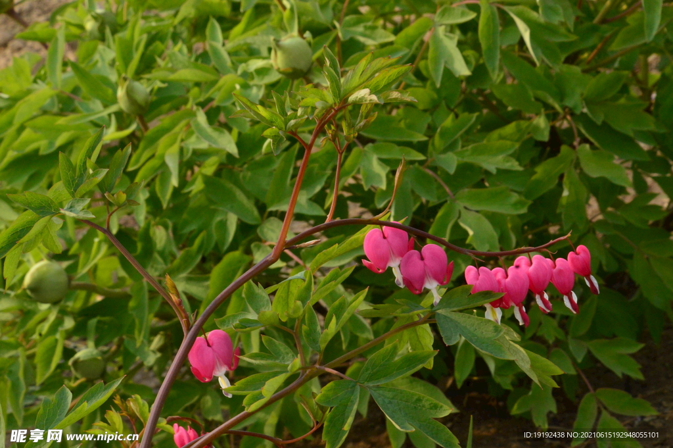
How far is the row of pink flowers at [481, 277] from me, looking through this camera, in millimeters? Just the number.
391
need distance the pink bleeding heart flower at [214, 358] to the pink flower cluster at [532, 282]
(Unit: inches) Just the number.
5.6
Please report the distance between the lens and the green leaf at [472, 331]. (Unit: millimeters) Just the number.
370
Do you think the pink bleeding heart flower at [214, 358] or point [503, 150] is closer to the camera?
pink bleeding heart flower at [214, 358]
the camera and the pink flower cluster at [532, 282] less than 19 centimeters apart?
no
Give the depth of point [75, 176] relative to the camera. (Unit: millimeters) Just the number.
381
